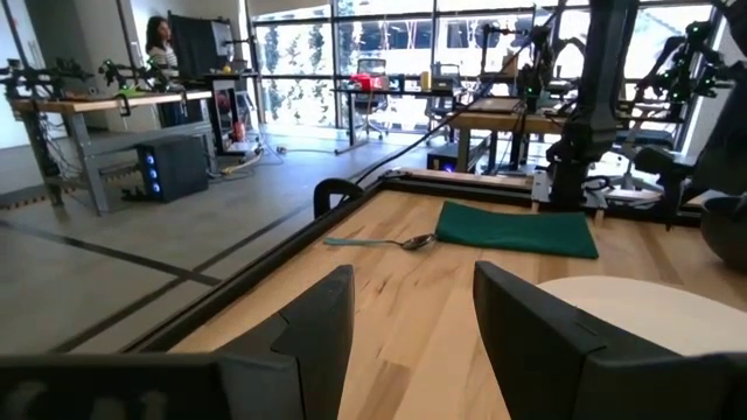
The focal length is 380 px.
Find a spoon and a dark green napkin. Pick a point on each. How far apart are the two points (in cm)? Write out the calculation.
Spoon: pixel (416, 243), depth ≈ 55.7 cm
Dark green napkin: pixel (553, 233), depth ≈ 57.9 cm
Offset in the image plane ≈ 21.4 cm
Depth offset = 57.9 − 55.7 = 2.2 cm
Straight-line distance = √(offset in the image plane² + depth offset²) = √(21.4² + 2.2²) = 21.5 cm
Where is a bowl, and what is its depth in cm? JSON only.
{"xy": [725, 231], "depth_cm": 47.6}
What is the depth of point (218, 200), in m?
3.384
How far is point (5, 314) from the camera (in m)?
1.831
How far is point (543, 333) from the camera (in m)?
0.069
